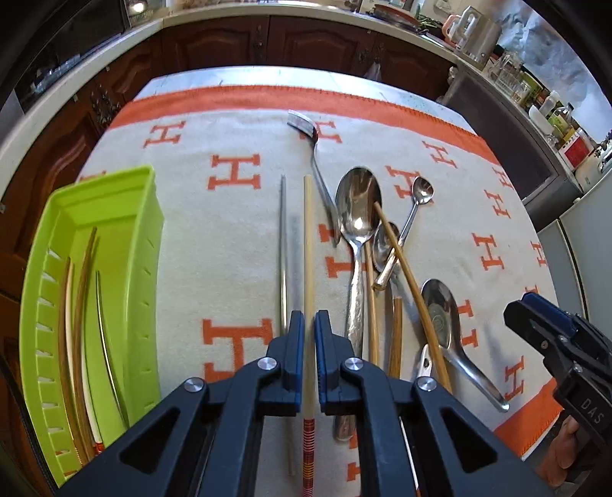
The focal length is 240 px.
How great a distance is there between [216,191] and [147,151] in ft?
0.370

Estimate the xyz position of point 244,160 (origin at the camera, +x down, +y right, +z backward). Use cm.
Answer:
(-9.2, -5.6, -20.0)

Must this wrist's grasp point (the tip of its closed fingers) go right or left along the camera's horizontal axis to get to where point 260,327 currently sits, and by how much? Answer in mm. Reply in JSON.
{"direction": "left", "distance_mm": 28}

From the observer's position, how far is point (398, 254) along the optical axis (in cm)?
16.5

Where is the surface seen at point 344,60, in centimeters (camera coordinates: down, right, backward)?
(-71.2, 14.2, -61.0)

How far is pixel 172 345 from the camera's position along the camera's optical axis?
130mm

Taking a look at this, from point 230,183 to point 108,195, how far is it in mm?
107

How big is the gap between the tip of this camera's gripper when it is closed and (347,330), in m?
0.039

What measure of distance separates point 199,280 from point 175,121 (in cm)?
20.7

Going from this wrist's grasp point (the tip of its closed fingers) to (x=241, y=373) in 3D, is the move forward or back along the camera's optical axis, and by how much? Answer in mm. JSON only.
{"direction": "back", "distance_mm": 55}

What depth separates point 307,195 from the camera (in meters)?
0.172

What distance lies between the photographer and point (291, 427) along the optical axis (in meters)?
0.121

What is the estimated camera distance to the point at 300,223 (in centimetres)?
18.1

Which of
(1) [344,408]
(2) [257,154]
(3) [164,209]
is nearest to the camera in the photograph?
(1) [344,408]

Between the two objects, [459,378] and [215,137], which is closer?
[459,378]

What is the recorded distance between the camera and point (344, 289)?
0.539ft

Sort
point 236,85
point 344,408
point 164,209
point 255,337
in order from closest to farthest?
point 344,408 → point 255,337 → point 164,209 → point 236,85

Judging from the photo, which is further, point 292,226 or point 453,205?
point 453,205

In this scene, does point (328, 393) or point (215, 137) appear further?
point (215, 137)

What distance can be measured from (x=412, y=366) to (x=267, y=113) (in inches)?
11.52

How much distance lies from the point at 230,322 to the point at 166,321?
0.046m

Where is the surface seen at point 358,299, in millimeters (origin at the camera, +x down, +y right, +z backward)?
(28, 38, -161)

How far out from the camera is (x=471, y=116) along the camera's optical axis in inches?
23.26

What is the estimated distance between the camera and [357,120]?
25.8 centimetres

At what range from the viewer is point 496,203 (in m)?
0.252

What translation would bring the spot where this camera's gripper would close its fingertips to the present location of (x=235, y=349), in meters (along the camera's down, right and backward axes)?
(0.022, -0.043, -0.006)

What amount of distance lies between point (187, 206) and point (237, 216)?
0.149 feet
